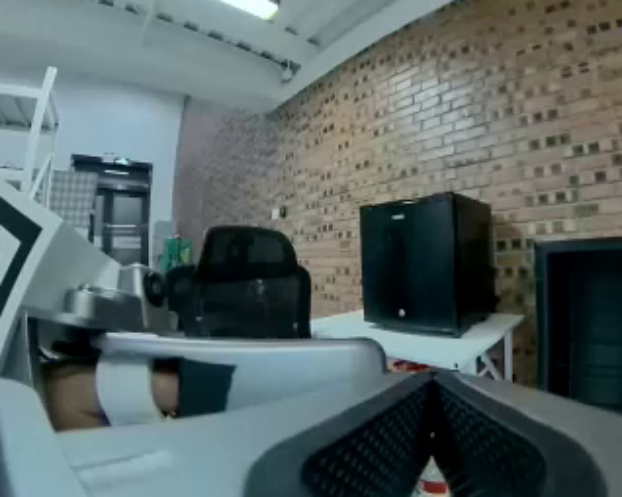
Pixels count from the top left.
**Guess how far point (247,98) is from the lens. Tell me briefly.**
Somewhere near 2.88 m.

**Guess how far point (177,120) is from the lens. Tell me briefly.**
Somewhere near 5.96 m.

**Guess how far point (253,30) is from the lens. Tell me briefly.**
Somewhere near 2.28 m.

**Guess how far point (470,87) is from the lens. Tell me briefly.**
Somewhere near 1.13 m.

**Guess how far point (206,175) is from the lens. Tell me briefly.**
Somewhere near 5.00 m.

**Guess how far point (593,114) is from the lens. Tell me briefly.**
Somewhere near 0.67 m.

